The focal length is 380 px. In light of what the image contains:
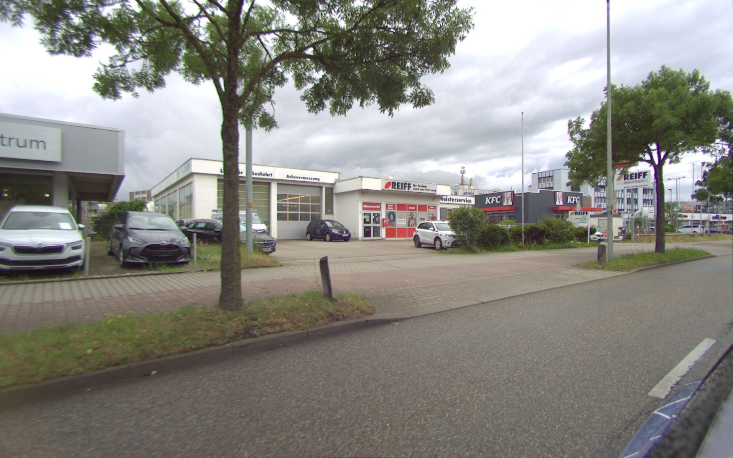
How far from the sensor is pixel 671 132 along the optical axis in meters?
15.0

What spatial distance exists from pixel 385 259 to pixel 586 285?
7.05m

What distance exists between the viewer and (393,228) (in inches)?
1228

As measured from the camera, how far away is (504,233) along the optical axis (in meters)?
21.2

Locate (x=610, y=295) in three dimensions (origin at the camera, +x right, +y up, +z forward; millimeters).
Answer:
(5498, -1507, 8362)

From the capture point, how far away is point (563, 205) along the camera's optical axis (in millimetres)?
52469

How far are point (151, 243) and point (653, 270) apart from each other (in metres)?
16.1

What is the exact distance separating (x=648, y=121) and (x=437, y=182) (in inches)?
685

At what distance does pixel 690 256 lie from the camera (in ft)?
58.8

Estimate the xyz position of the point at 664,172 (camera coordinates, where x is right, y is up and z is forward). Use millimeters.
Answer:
(14307, 2379, 17875)

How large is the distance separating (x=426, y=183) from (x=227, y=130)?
27.7m

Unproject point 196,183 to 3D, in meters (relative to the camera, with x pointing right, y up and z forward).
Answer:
(-11.02, 2.63, 25.34)

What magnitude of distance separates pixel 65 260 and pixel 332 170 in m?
23.2

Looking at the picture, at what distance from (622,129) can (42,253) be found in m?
20.4

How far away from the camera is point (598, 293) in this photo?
859 centimetres

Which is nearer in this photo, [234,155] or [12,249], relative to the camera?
[234,155]

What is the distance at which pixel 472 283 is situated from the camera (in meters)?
9.27

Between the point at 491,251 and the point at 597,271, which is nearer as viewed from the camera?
the point at 597,271

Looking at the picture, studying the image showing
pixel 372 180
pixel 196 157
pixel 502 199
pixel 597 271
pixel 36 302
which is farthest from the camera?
pixel 502 199

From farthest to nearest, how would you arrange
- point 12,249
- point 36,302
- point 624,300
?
point 12,249 > point 624,300 > point 36,302

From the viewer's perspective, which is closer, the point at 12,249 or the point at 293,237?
the point at 12,249

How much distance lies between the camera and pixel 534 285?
9.43 metres

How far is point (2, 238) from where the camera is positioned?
852 centimetres
